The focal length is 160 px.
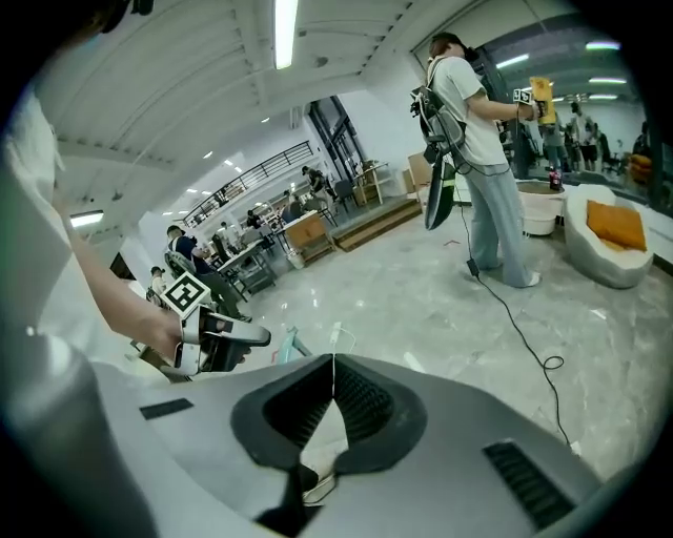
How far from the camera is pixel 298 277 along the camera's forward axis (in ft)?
8.023

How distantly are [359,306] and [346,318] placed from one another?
15.5 cm

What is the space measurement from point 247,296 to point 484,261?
11.119 ft

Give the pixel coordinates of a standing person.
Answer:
[478, 158]

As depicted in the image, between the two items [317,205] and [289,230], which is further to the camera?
[317,205]

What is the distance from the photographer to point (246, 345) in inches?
9.40

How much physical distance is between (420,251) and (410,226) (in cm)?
80.6

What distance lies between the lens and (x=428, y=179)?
2.285 m

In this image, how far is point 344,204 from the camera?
12.077 ft

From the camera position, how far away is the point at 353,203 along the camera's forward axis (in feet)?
13.620

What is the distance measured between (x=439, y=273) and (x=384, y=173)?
2651mm

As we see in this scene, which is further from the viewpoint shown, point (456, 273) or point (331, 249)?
point (331, 249)

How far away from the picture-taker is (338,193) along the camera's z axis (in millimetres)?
3500

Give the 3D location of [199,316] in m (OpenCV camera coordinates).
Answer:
(-0.211, 0.063, 0.196)

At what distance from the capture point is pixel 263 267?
2.678 metres

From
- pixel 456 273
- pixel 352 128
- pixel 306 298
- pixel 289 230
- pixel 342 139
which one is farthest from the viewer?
pixel 342 139

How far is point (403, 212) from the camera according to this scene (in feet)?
8.322

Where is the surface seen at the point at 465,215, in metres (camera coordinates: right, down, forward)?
(1.738, -0.812, 1.720)
